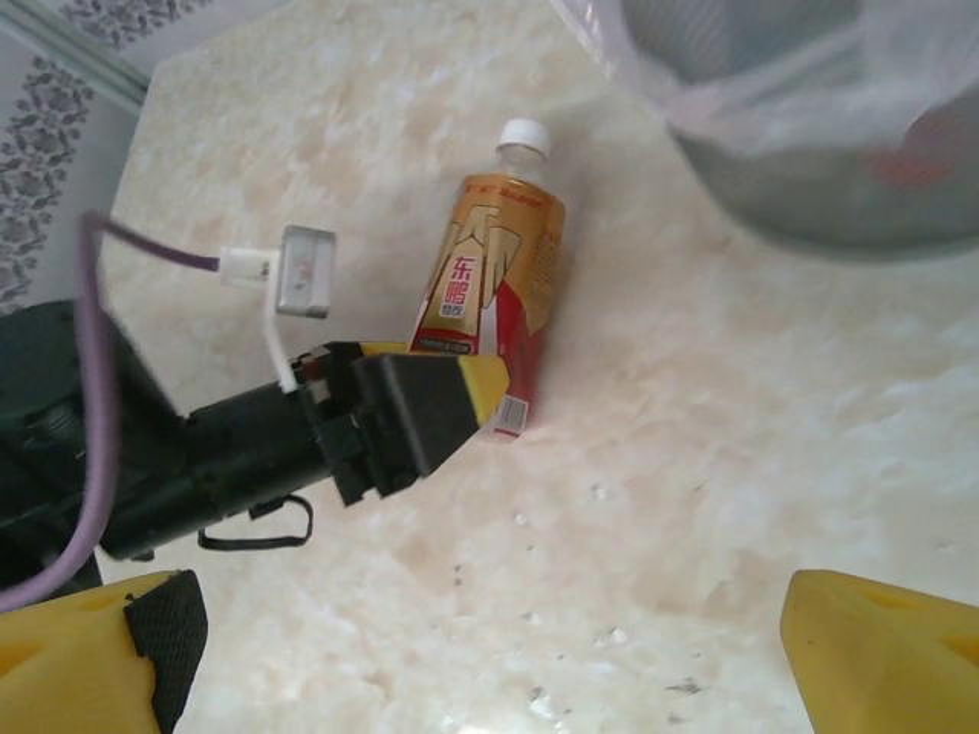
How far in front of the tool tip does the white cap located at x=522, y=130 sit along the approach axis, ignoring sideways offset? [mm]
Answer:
308
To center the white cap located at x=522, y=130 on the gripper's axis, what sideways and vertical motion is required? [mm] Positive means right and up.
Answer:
20, 48
